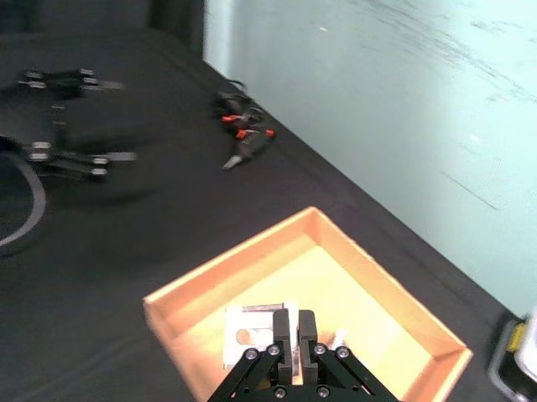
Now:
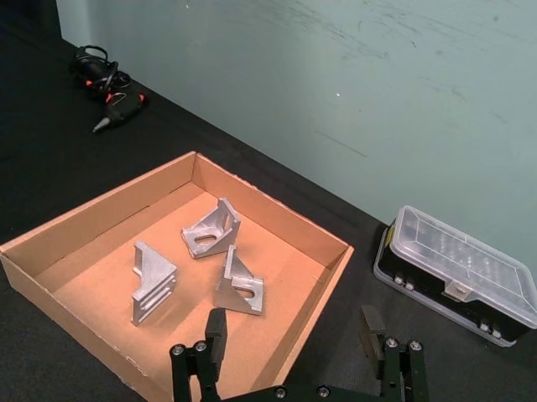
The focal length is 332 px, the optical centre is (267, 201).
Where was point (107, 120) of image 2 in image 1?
[238, 158]
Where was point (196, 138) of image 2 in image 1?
[314, 179]
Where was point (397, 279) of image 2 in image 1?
[520, 396]
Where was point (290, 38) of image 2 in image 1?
[428, 71]
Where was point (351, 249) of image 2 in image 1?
[468, 353]
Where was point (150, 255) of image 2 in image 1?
[266, 326]
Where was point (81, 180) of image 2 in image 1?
[211, 220]
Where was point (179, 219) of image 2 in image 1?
[290, 275]
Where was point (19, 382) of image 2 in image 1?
out of view
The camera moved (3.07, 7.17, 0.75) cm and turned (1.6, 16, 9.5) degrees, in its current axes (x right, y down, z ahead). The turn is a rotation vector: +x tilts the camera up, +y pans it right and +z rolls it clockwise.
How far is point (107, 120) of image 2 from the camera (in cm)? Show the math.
Same point in image 1: (238, 158)
Lens distortion: small
With the camera's turn undone = (238, 158) rotated by (-1.6, -16, -9.5) degrees = (134, 179)
Parallax in y = 179 − 120 = 59 px
Pixels from centre = 179 − 201 = -22 px
Depth = (focal length × move down − pixels from centre × move ahead) / parallax = (332 × 7.17 − (-22) × 0.75) / 59 = (2380.44 − (-16.5)) / 59 = 2396.94 / 59 = 40.6 cm
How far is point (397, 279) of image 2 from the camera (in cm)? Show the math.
Same point in image 1: (520, 396)
Lens distortion: small
With the camera's turn undone = (520, 396) rotated by (-1.6, -16, -9.5) degrees = (423, 345)
Parallax in y = 345 − 279 = 66 px
Pixels from centre = 345 − 201 = 144 px
Depth = (focal length × move down − pixels from centre × move ahead) / parallax = (332 × 7.17 − 144 × 0.75) / 66 = (2380.44 − 108) / 66 = 2272.44 / 66 = 34.4 cm
